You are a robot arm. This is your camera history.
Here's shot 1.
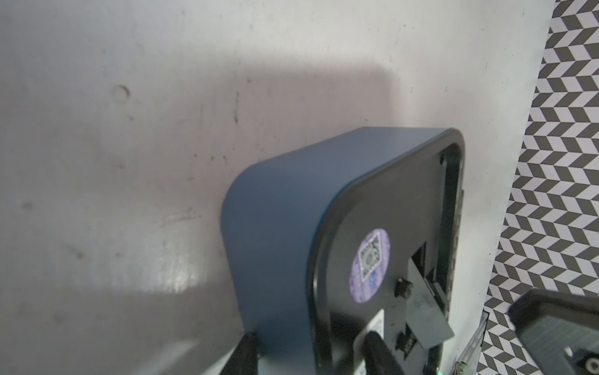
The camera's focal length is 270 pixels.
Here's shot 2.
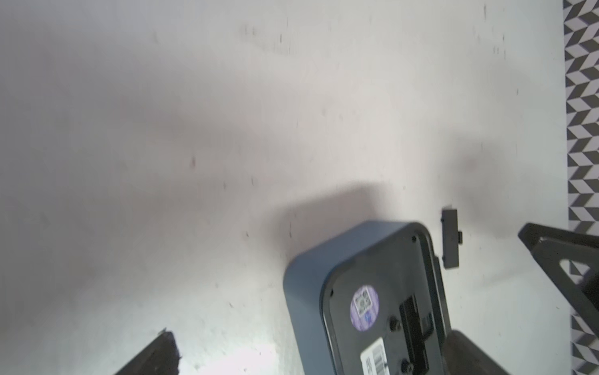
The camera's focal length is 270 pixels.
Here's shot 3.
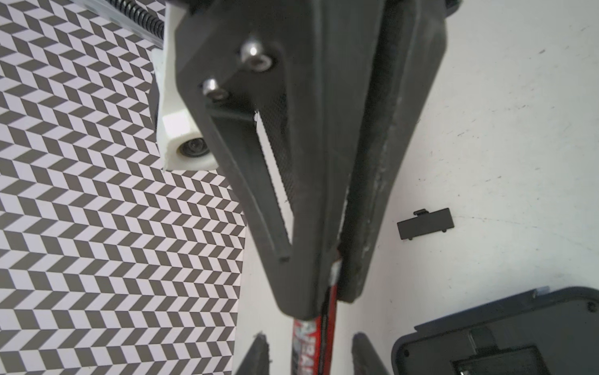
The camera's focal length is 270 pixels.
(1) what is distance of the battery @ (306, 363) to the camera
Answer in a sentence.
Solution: From the viewpoint of this photo, the battery @ (306, 363) is 85 millimetres away.
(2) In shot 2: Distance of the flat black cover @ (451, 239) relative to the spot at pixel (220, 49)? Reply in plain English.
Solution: Straight-line distance, the spot at pixel (220, 49) to the flat black cover @ (451, 239): 271 millimetres.
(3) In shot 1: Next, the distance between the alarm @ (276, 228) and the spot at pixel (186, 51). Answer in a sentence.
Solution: The vector from the alarm @ (276, 228) to the spot at pixel (186, 51) has a length of 50 millimetres.
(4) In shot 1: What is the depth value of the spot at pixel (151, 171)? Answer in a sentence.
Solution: The range from the camera to the spot at pixel (151, 171) is 69 millimetres.
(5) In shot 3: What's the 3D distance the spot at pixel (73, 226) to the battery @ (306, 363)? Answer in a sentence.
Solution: The straight-line distance between the spot at pixel (73, 226) and the battery @ (306, 363) is 515 millimetres.
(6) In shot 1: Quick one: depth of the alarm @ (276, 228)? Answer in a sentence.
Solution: From where the picture was taken, the alarm @ (276, 228) is about 73 millimetres away.
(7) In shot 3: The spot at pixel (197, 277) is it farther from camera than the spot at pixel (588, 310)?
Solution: yes
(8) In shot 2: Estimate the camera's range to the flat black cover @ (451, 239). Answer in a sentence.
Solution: The flat black cover @ (451, 239) lies at roughly 286 millimetres from the camera.
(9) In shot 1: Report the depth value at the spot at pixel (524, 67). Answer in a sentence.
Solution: The spot at pixel (524, 67) has a depth from the camera of 421 millimetres.
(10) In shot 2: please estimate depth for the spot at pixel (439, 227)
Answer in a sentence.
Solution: The spot at pixel (439, 227) lies at roughly 281 millimetres from the camera.
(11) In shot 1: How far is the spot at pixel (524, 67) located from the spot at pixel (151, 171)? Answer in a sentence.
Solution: The estimated distance from the spot at pixel (151, 171) to the spot at pixel (524, 67) is 543 millimetres.
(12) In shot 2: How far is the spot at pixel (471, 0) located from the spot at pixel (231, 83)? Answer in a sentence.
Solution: Measured point to point, the spot at pixel (471, 0) and the spot at pixel (231, 83) are 352 millimetres apart.
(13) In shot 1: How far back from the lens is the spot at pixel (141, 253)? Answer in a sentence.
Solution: In camera coordinates, the spot at pixel (141, 253) has a depth of 72 millimetres.
